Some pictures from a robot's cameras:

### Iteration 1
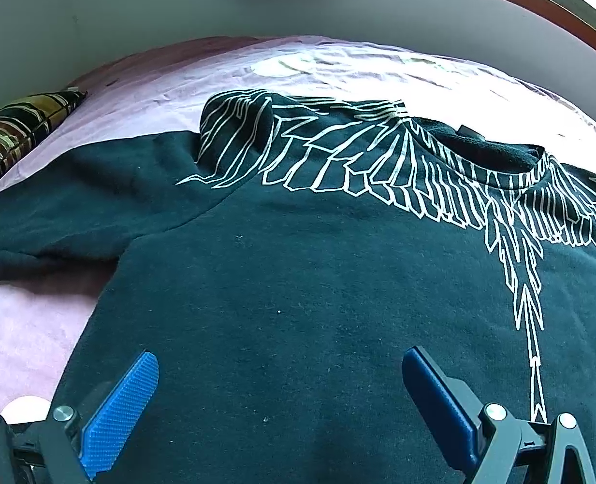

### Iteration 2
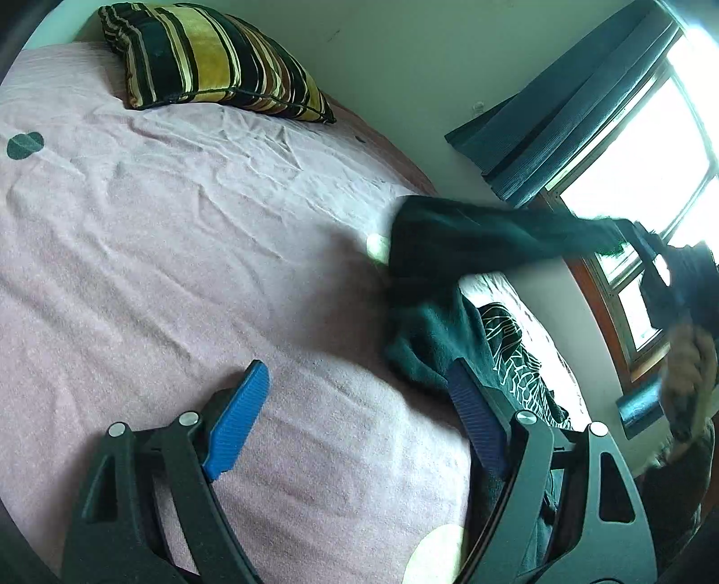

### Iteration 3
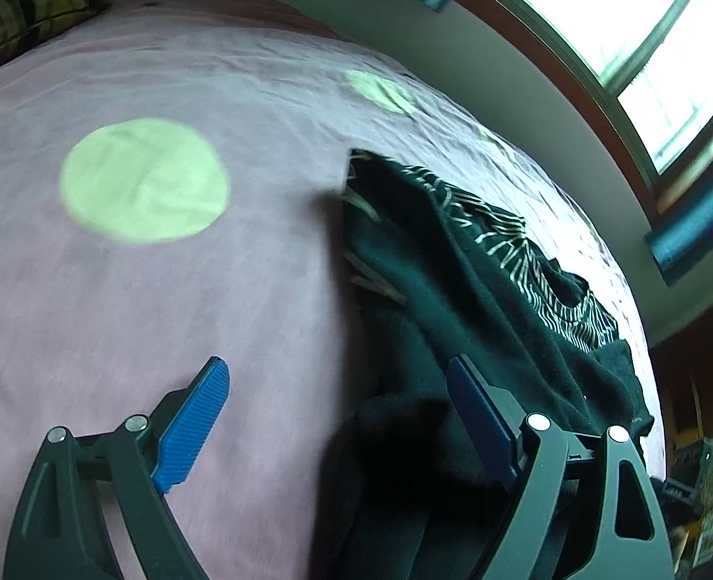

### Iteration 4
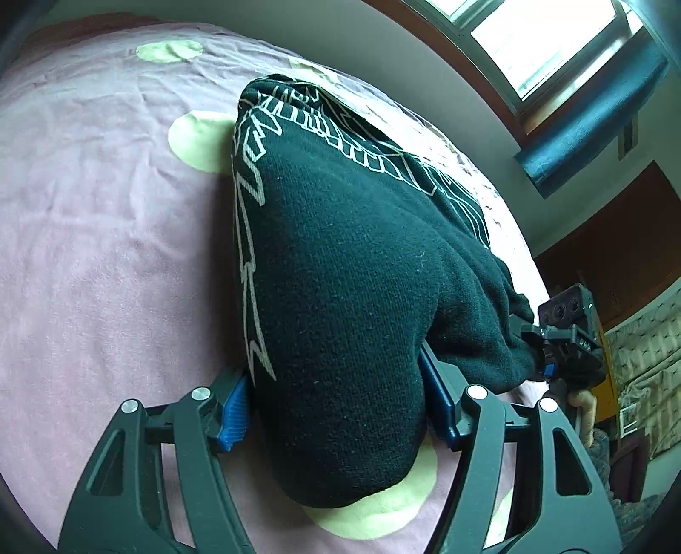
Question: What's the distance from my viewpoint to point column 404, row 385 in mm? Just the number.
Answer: 73

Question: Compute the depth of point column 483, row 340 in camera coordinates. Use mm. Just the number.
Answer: 127

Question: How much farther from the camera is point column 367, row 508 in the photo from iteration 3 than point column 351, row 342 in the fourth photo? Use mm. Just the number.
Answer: 22

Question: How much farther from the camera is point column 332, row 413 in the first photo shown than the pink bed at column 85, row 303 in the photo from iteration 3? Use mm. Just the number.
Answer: 31

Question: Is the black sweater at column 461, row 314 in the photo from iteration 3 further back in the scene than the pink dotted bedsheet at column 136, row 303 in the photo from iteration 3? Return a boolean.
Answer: True

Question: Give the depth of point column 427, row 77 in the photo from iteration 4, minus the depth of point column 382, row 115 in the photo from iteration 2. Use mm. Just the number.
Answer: -143

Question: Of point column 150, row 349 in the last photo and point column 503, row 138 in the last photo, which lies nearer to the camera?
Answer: point column 150, row 349 in the last photo

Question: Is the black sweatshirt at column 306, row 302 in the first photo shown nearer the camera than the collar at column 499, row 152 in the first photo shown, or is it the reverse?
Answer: black sweatshirt

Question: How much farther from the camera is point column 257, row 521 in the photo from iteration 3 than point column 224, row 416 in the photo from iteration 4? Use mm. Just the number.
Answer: 21

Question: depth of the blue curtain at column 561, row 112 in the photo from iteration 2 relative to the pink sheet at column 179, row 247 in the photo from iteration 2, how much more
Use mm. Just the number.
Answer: 345

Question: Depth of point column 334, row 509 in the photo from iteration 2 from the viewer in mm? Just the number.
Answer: 90

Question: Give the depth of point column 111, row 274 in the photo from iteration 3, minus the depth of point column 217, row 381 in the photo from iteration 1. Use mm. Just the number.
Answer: -24

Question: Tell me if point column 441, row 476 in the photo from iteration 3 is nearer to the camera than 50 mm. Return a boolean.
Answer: False

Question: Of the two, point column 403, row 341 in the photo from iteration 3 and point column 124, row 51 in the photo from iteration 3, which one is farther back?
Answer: point column 124, row 51 in the photo from iteration 3

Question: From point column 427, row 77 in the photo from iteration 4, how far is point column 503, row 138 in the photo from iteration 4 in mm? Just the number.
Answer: 474

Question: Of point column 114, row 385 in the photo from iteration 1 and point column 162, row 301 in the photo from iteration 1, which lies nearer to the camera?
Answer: point column 114, row 385 in the photo from iteration 1

